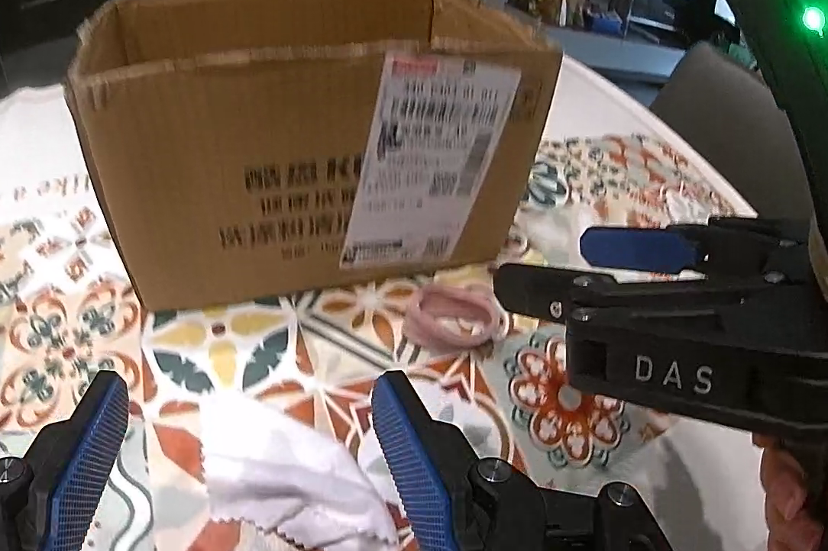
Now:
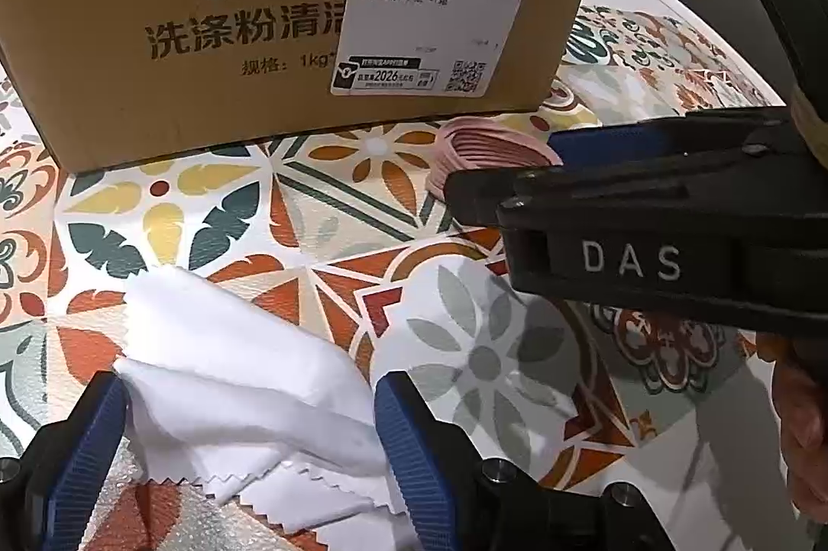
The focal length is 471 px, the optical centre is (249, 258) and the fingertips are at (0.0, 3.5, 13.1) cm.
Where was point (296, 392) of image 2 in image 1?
[313, 467]
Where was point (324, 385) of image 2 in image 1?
[330, 461]
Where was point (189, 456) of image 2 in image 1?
[245, 505]
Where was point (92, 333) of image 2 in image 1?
[178, 429]
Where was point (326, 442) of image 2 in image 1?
[331, 495]
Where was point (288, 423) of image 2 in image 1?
[307, 485]
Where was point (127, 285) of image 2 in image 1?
[201, 398]
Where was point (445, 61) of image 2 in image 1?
[420, 241]
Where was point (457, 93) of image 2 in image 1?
[430, 259]
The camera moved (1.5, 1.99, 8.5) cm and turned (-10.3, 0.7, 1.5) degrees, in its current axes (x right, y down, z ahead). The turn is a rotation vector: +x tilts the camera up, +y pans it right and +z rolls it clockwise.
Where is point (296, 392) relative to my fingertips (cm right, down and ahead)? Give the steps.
Same point in image 1: (313, 467)
Lens distortion: too large to triangulate
Depth by eye ≈ 12.2 cm
Right of the camera ≈ 1.3 cm
Down from the camera ≈ 3.6 cm
From the fingertips = (right, down, depth) − fingertips = (1.3, 3.6, 12.2) − (0.0, 3.5, 13.1) = (1.3, 0.1, -0.9) cm
If I closed now, would that point be between the fingertips? yes
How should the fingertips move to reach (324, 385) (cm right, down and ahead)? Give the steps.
Same point in image 1: (330, 461)
Lens distortion: too large to triangulate
Depth by eye ≈ 12.4 cm
Right of the camera = (x − centre x) × depth / focal length = (324 − 249) × 12.4 / 471 = 2.0 cm
Down from the camera = (y − centre y) × depth / focal length = (385 − 258) × 12.4 / 471 = 3.3 cm
From the fingertips = (right, down, depth) − fingertips = (2.0, 3.3, 12.4) − (0.0, 3.5, 13.1) = (2.0, -0.2, -0.7) cm
If I closed now, would that point be between the fingertips? maybe
